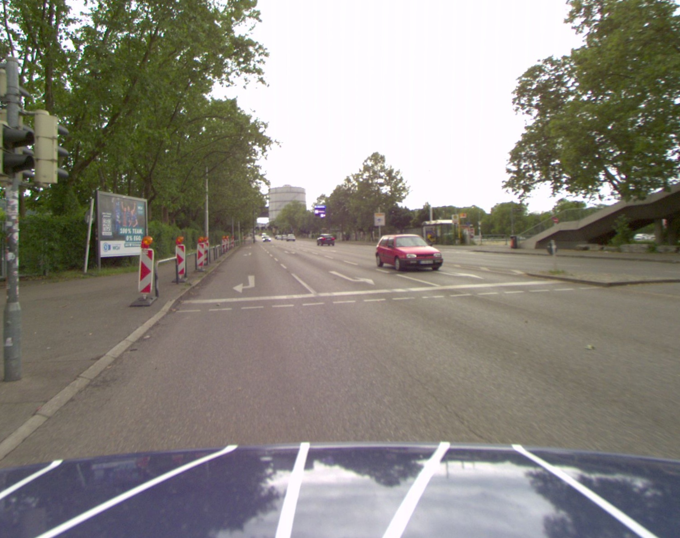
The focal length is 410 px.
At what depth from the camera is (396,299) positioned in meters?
10.6

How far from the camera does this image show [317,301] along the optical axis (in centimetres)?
1059

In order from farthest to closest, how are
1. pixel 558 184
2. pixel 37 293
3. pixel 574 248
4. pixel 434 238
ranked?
pixel 434 238 → pixel 558 184 → pixel 574 248 → pixel 37 293

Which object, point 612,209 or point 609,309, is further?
point 612,209

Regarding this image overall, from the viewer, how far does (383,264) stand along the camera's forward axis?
18.1 metres

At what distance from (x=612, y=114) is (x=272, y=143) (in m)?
23.1

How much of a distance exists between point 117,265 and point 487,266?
17136 millimetres

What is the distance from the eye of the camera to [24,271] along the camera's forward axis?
14097 mm

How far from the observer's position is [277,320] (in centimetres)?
834

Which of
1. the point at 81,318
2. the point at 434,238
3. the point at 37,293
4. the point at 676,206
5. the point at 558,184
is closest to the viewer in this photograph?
the point at 81,318

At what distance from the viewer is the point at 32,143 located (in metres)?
4.34

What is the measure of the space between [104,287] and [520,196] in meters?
36.6

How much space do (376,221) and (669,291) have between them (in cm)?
4910

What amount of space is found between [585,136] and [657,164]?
5.23 metres

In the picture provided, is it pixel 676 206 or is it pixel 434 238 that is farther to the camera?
pixel 434 238

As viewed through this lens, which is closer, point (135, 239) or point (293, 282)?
point (293, 282)

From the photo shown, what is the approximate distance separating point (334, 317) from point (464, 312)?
2.65m

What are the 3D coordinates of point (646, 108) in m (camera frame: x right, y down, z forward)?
(14.55, -7.72, 20.61)

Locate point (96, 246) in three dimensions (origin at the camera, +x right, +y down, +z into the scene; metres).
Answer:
(-10.34, -0.96, 16.55)

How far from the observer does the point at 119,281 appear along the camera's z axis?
1451 centimetres

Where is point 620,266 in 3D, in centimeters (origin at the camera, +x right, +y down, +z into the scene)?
(1233, -21, 1956)

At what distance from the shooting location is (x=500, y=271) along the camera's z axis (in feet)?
55.8

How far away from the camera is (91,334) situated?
7.04m
